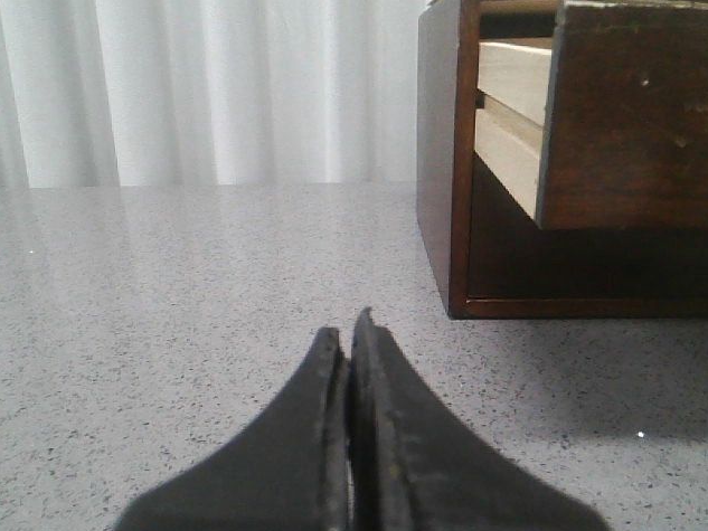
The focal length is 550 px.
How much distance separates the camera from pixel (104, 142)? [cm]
77.7cm.
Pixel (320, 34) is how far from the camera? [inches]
28.0in.
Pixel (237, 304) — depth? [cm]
41.1cm.
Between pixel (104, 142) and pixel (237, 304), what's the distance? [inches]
19.6in.
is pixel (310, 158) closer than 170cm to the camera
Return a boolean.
True
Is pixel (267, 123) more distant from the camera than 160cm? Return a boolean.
False
